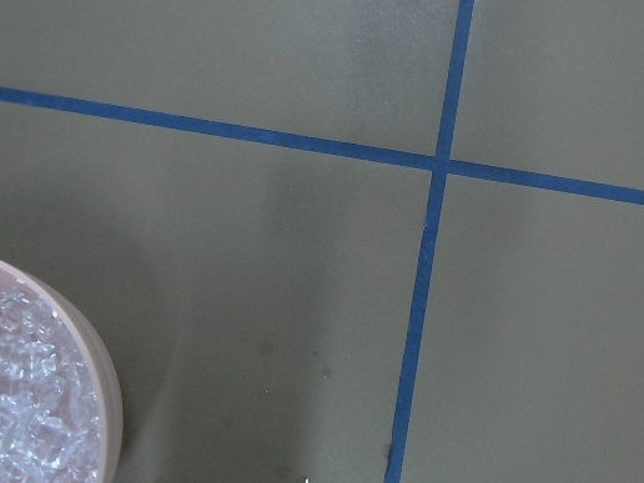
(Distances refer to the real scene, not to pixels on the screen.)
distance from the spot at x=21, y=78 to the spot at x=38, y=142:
5.0cm
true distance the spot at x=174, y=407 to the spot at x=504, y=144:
28.4cm
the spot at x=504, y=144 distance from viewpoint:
39.2cm
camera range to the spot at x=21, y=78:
41.4cm
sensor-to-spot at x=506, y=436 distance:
37.3cm
